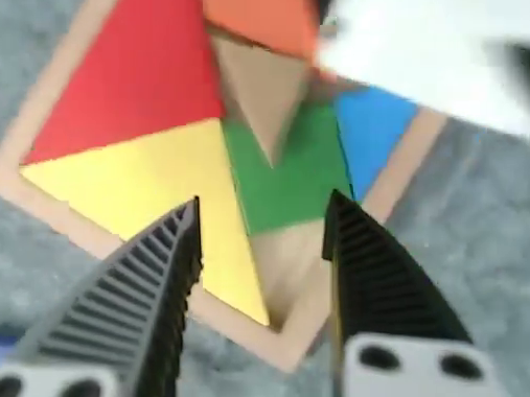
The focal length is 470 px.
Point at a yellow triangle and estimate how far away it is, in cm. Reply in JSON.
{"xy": [123, 184], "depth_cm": 16.1}
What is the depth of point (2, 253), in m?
0.171
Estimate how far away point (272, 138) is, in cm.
15.6
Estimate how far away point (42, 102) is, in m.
0.165
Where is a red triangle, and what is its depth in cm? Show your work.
Location: (144, 79)
Edges: (97, 38), (221, 111)
Size in pixels = √((221 - 97)² + (111 - 38)²) = 144 px
Actual size ≈ 5.0 cm
Distance from the camera = focal length · actual size / size in pixels = 470 · 5.0 / 144 = 16.3 cm
